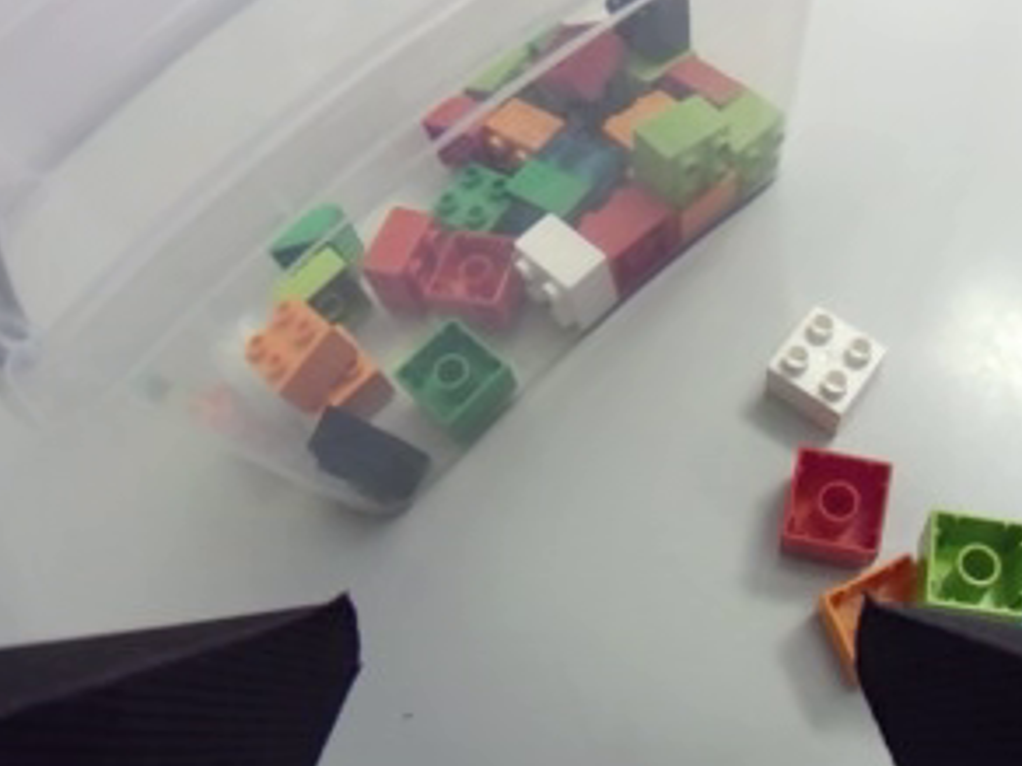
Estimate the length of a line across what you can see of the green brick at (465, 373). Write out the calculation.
True size ≈ 2.9 cm
Opposite edges: (427, 412), (489, 350)
Size in pixels = √((489 - 427)² + (412 - 350)²) = 88 px
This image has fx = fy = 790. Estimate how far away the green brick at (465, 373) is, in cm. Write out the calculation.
Depth = focal length · true size / size in pixels = 790 · 2.9 / 88 = 26.0 cm
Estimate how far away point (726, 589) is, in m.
0.259
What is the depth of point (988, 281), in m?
0.291
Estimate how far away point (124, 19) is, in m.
0.222
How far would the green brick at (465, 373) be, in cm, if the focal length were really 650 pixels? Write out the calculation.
Depth = focal length · true size / size in pixels = 650 · 2.9 / 88 = 21.4 cm
